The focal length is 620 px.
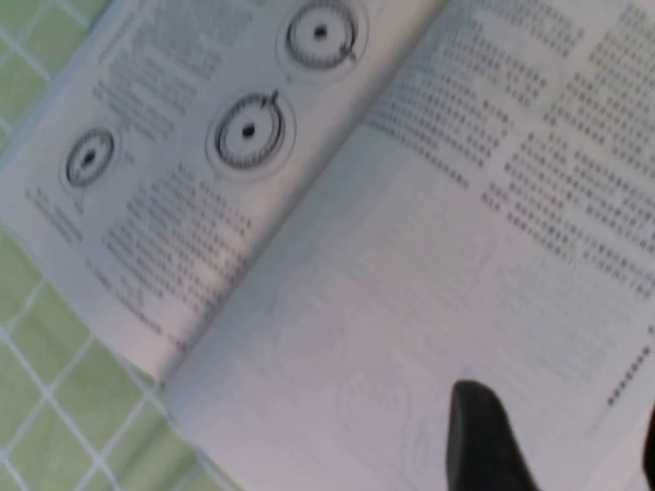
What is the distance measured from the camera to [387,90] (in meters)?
0.297

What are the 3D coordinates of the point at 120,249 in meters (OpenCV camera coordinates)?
(-0.102, -0.005, 0.311)

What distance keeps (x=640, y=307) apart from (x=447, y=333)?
74 mm

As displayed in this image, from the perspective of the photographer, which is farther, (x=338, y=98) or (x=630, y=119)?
(x=338, y=98)

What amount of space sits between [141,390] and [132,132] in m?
0.138

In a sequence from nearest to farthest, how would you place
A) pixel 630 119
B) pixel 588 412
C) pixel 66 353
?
pixel 588 412, pixel 630 119, pixel 66 353

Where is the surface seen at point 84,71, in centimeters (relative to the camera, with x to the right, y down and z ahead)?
(-14.4, -11.3, 37.5)

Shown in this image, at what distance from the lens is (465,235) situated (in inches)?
10.31

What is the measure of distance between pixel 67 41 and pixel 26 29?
4.1cm

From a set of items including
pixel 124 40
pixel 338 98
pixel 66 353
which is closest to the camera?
pixel 338 98

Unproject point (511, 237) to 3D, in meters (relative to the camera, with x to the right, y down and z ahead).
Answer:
(0.077, -0.009, 0.258)

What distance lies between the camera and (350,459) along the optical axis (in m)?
0.254

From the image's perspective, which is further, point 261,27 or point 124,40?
point 124,40

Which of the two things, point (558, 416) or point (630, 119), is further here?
point (630, 119)

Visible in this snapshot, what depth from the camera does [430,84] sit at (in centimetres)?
28.5

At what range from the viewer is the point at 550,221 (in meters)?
0.257

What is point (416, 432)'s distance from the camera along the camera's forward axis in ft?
0.822

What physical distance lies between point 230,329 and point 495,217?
126 millimetres

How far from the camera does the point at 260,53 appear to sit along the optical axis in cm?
32.0

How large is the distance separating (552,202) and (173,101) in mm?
201

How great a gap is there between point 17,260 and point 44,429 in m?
0.102

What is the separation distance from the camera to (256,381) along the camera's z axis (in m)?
0.270

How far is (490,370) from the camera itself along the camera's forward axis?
0.250 meters
